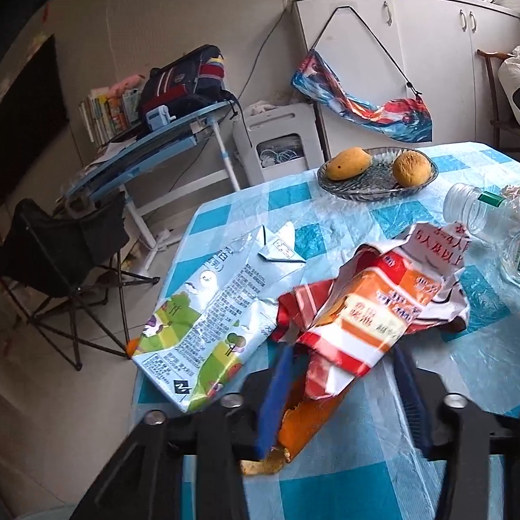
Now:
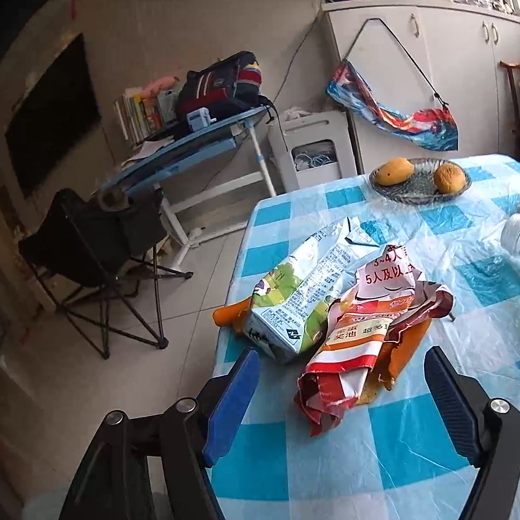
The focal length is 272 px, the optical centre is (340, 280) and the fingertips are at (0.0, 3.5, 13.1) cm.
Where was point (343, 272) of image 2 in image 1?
[255, 299]
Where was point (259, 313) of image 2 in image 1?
[141, 361]
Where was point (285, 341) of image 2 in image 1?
[170, 397]
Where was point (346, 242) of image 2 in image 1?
[258, 260]
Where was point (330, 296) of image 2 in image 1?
[234, 334]
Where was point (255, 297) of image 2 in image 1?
[142, 339]
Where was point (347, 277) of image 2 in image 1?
[260, 306]
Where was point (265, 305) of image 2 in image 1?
[151, 349]
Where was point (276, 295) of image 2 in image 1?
[169, 334]
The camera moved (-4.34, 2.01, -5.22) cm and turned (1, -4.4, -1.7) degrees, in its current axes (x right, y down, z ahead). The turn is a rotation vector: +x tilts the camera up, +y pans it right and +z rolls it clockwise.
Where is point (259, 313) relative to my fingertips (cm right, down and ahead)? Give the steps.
Same point in image 1: (141, 361)
Lens distortion: too large to triangulate
Depth: about 16.7 cm
Right of the camera = (x - centre x) * depth / focal length = (259 - 340) * 16.7 / 272 = -5.0 cm
Down from the camera = (y - centre y) * depth / focal length = (313 - 280) * 16.7 / 272 = 2.0 cm
From the fingertips = (right, down, depth) - fingertips = (-5.0, 2.0, 16.7) - (0.0, 3.5, 13.1) = (-5.0, -1.5, 3.6) cm
Between the fingers? no
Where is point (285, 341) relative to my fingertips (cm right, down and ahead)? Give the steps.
Same point in image 1: (170, 397)
Lens distortion: too large to triangulate
Depth: about 16.5 cm
Right of the camera = (x - centre x) * depth / focal length = (285 - 340) * 16.5 / 272 = -3.3 cm
Down from the camera = (y - centre y) * depth / focal length = (341 - 280) * 16.5 / 272 = 3.7 cm
From the fingertips = (right, down, depth) - fingertips = (-3.3, 3.7, 16.5) - (0.0, 3.5, 13.1) = (-3.3, 0.2, 3.4) cm
Between the fingers? no
